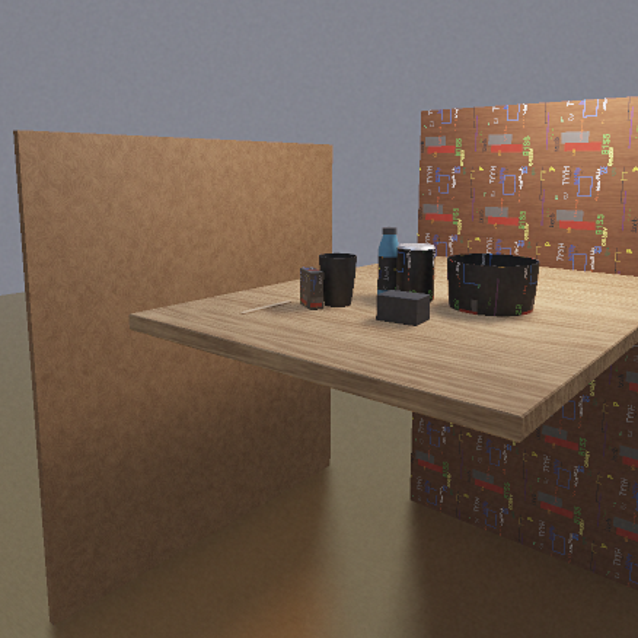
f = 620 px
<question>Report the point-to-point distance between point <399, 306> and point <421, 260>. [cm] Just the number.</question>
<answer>17</answer>
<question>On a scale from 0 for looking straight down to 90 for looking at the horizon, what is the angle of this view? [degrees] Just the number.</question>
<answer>76</answer>
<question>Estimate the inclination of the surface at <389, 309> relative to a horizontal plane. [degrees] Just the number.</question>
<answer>90</answer>
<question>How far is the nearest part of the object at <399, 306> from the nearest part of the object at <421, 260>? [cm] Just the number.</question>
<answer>10</answer>
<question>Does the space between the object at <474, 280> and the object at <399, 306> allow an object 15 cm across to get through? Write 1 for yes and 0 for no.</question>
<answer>0</answer>
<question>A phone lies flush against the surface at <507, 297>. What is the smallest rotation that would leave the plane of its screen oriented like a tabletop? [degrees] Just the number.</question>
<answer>85</answer>
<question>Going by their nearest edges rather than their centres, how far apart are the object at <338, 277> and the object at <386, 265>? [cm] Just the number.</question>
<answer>8</answer>
